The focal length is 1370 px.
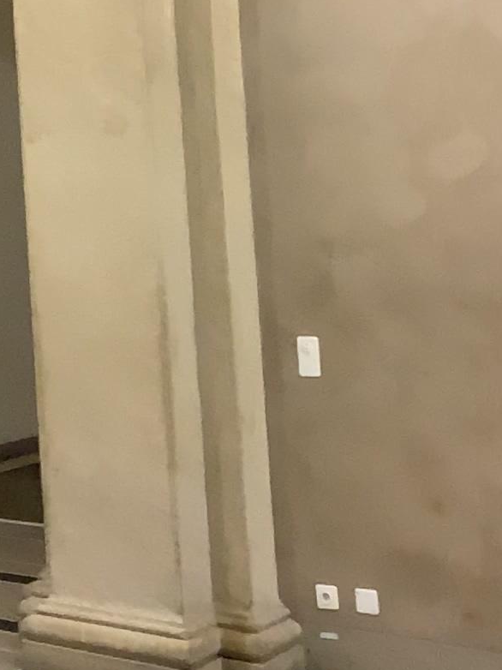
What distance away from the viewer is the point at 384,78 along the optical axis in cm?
475

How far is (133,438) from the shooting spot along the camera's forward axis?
5043mm

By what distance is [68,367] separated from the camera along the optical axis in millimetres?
4983

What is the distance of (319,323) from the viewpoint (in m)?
5.02

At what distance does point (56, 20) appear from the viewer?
4811 mm

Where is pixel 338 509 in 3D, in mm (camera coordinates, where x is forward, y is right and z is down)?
(5059, 308, 616)

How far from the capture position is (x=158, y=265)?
4.97m

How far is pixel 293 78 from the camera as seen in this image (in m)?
4.94

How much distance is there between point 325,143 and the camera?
4.90m

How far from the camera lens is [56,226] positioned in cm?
486
